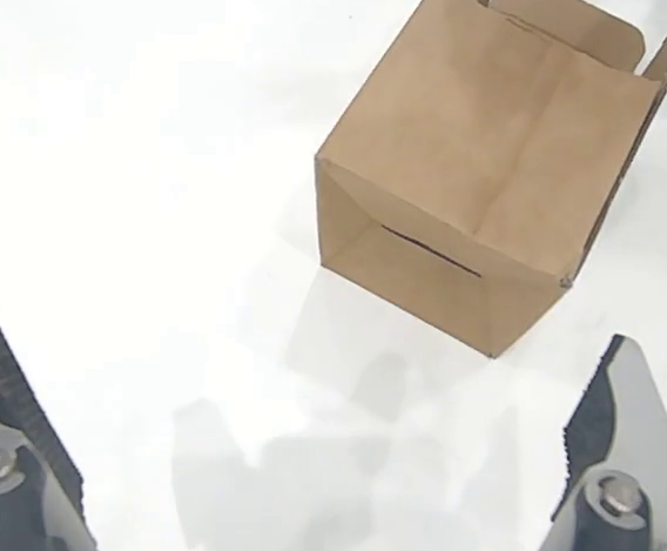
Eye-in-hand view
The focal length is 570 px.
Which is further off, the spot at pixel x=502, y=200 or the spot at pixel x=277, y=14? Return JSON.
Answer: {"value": "spot at pixel x=277, y=14"}
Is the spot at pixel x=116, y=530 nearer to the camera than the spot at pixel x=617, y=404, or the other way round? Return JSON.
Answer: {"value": "spot at pixel x=617, y=404"}
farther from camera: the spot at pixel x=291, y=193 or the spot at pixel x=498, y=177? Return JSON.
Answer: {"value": "spot at pixel x=291, y=193"}
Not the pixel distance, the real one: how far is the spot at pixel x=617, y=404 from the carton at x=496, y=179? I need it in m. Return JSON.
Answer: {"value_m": 0.080}
